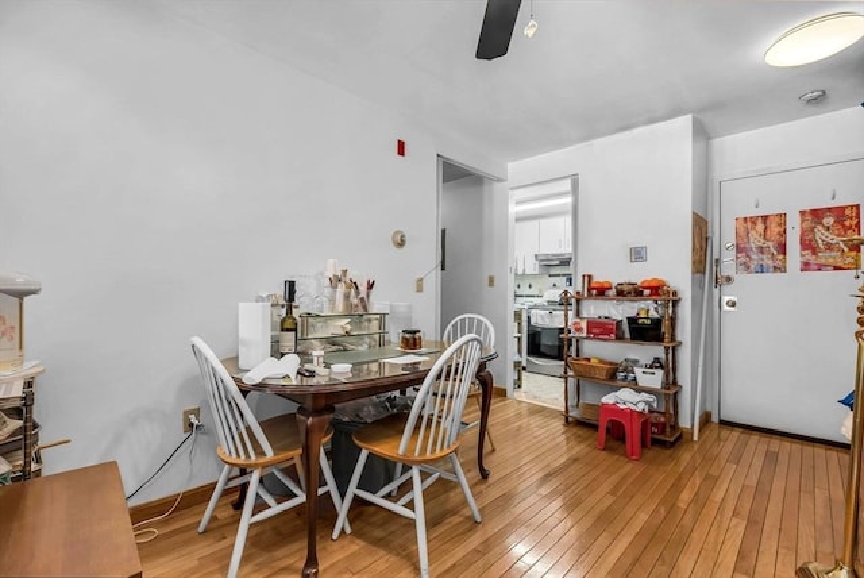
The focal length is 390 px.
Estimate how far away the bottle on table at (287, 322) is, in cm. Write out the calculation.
Edge pixels: (290, 279), (288, 354)
True size ≈ 34.6 cm
Apparent size = √((290 - 288)² + (354 - 279)²) = 75 px
Distance = focal length · true size / apparent size = 390 · 34.6 / 75 = 179.9 cm
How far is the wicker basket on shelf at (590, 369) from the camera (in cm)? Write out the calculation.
Edge pixels: (569, 362), (617, 369)
True size ≈ 39.8 cm
Apparent size = √((617 - 569)² + (369 - 362)²) = 49 px
Distance = focal length · true size / apparent size = 390 · 39.8 / 49 = 316.8 cm
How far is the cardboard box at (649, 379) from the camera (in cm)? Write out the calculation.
Edge pixels: (635, 377), (664, 377)
True size ≈ 21.5 cm
Apparent size = 664 - 635 = 29 px
Distance = focal length · true size / apparent size = 390 · 21.5 / 29 = 289.1 cm
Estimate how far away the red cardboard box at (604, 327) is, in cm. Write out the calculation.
Edge pixels: (585, 328), (623, 328)
True size ≈ 30.6 cm
Apparent size = 623 - 585 = 38 px
Distance = focal length · true size / apparent size = 390 · 30.6 / 38 = 314.1 cm
